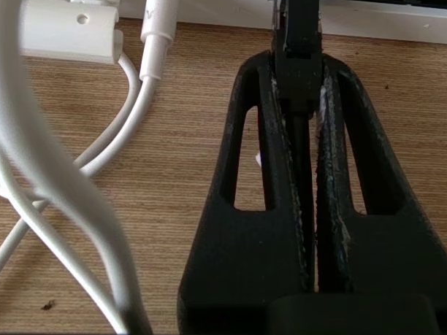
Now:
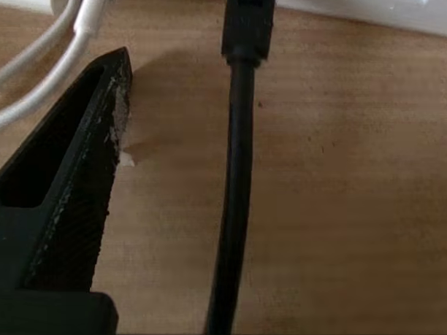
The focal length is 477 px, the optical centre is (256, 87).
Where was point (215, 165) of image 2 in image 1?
hidden
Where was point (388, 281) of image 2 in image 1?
out of view
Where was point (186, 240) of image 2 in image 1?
out of view
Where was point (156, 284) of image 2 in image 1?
out of view
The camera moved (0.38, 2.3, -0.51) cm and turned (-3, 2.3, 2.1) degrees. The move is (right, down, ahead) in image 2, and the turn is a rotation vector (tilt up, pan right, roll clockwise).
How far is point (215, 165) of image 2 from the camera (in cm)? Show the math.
Same point in image 1: hidden, so can't triangulate
Depth ≈ 12.1 cm
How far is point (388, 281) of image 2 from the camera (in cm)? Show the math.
Same point in image 1: out of view, so can't triangulate
Depth ≈ 11.6 cm
